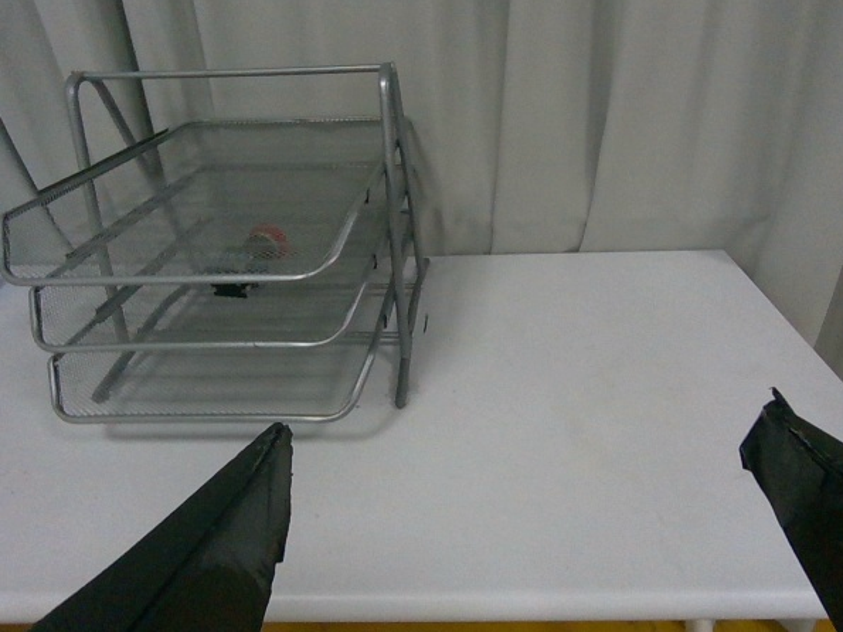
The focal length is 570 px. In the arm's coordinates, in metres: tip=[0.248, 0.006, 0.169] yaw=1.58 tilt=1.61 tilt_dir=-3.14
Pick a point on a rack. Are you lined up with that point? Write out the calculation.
Rack: pixel (291, 278)
Spot straight below the gripper: below the image
Gap right in the image ≈ -0.118 m
Gap up in the image ≈ 0.254 m
Image right, in the arm's axes = (cos(yaw), sin(yaw)) = (cos(1.58), sin(1.58)) = (-0.009, 1.000)
Image up, in the arm's axes = (-sin(yaw), cos(yaw)) = (-1.000, -0.009)
Move = gap right · image right + gap up · image up = -0.118 · (-0.009, 1.000) + 0.254 · (-1.000, -0.009) = (-0.253, -0.120) m
New position = tip + move = (0.248, 0.006) + (-0.253, -0.120) = (-0.005, -0.114) m
Distance to move = √((-0.253)² + (-0.120)²) = 0.280 m
Lined up (within 0.02 m)? 0.280 ≥ 0.02, so no
